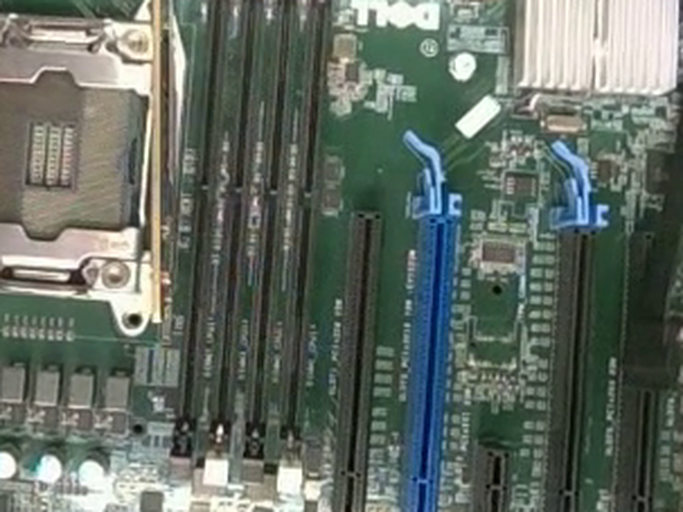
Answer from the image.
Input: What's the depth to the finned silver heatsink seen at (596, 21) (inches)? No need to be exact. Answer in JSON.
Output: {"result_in": 11}
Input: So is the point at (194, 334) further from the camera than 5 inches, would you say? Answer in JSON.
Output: {"result": true}
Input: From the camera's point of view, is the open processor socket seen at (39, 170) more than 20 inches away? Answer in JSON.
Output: {"result": false}
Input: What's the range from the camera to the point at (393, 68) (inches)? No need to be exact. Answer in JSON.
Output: {"result_in": 11}
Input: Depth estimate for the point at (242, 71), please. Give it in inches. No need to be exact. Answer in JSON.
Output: {"result_in": 10}
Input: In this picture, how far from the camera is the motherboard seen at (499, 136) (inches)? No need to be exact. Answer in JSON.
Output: {"result_in": 11}
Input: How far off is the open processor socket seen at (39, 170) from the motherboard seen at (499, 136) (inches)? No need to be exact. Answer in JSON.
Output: {"result_in": 5}
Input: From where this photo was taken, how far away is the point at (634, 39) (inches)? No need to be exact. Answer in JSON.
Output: {"result_in": 11}
